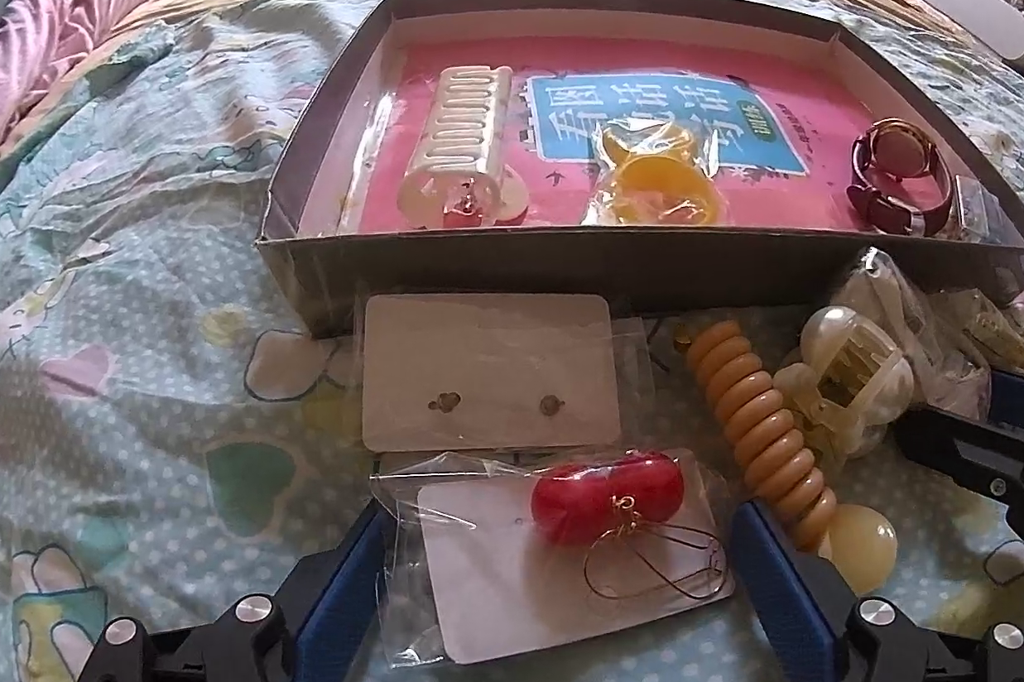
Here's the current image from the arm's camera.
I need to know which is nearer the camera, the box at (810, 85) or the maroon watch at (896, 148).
I'd say the maroon watch.
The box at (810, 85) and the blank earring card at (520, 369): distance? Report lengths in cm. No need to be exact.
~28 centimetres
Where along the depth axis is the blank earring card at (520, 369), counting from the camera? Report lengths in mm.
Roughly 126 millimetres from the viewpoint.
